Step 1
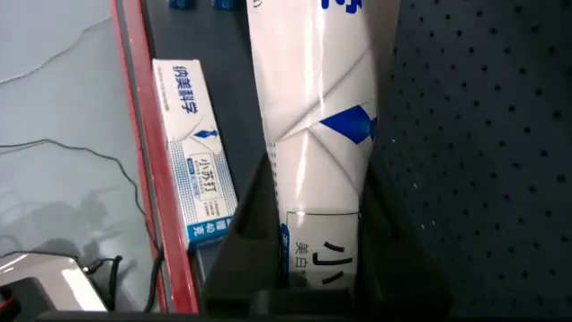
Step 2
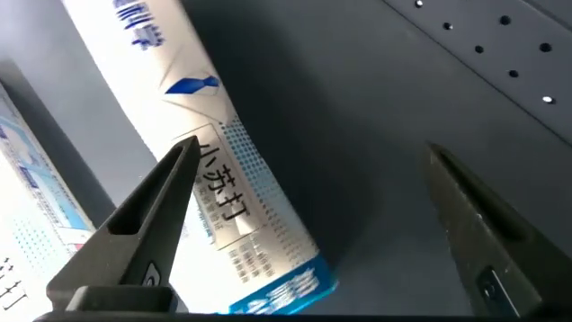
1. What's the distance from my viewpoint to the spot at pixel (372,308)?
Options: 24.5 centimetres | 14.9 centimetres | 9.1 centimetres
14.9 centimetres
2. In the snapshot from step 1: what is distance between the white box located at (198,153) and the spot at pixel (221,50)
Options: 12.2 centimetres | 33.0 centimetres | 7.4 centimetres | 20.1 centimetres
20.1 centimetres
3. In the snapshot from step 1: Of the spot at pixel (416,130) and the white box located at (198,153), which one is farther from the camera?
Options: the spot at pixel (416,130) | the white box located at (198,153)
the spot at pixel (416,130)
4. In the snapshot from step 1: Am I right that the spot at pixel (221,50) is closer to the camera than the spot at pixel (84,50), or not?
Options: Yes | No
Yes
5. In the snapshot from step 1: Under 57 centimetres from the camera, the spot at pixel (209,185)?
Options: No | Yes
Yes
